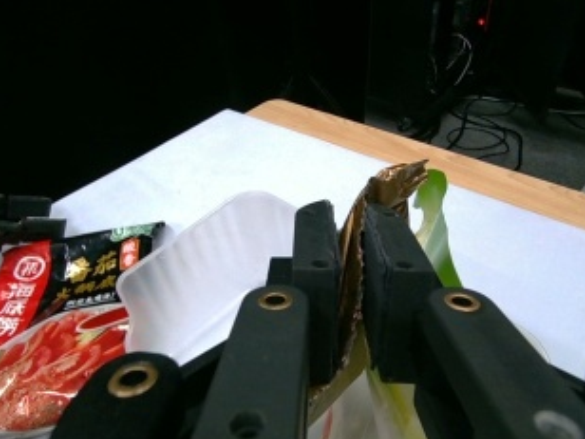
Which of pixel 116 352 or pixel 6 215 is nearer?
pixel 116 352

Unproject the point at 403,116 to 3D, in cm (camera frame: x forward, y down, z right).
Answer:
(165.9, -41.7, 45.2)

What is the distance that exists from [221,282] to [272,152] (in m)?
0.24

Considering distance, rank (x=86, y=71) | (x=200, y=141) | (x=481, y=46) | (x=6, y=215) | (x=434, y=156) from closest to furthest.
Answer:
(x=6, y=215) < (x=434, y=156) < (x=200, y=141) < (x=86, y=71) < (x=481, y=46)

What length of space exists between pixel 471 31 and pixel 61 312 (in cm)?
192.6

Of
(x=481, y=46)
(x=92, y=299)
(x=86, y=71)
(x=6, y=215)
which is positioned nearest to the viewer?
(x=92, y=299)

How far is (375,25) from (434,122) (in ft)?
1.81

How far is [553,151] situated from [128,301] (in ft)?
5.62

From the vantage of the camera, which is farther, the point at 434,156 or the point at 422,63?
the point at 422,63

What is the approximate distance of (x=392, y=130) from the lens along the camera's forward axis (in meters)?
1.69

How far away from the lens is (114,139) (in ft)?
4.07

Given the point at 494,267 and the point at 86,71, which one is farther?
the point at 86,71

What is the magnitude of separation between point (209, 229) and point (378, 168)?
0.24 meters

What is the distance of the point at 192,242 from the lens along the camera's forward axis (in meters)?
0.30

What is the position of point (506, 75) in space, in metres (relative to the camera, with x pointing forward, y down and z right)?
(1.733, -0.622, 0.919)

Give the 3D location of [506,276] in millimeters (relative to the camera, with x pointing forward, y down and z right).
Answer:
(338, 48, 180)

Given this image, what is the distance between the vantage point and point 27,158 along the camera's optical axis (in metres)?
1.08

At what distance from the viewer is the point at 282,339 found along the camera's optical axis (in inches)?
2.38

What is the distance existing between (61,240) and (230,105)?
1212 mm

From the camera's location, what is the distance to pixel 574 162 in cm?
147.2

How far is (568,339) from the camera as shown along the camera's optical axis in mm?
289

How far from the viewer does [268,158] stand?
524 millimetres

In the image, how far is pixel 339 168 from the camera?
488 millimetres
